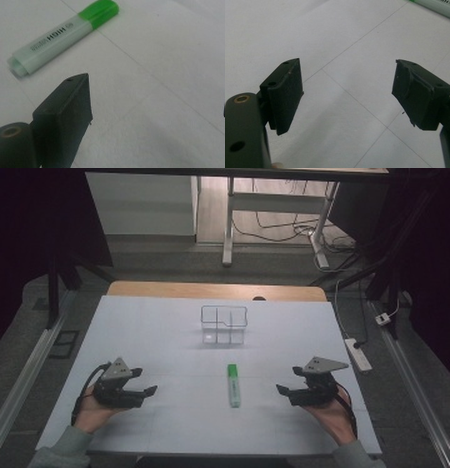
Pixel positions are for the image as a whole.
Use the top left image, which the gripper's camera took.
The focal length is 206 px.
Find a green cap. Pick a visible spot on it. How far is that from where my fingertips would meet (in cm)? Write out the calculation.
Where the fingertips would meet: at (155, 87), depth: about 11.2 cm
Green cap: at (100, 12), depth: about 21.4 cm
Forward = object depth - fingertip depth = 21.4 - 11.2 = 10.2 cm
Right of the fingertips: about -4.9 cm
Down from the fingertips: about -7.2 cm
Total distance = sqrt(forward^2 + right^2 + down^2) = sqrt(10.2^2 + (-4.9)^2 + (-7.2)^2) = 13.4 cm
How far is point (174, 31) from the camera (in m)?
0.216
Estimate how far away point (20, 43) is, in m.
0.210
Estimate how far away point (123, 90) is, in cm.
17.8
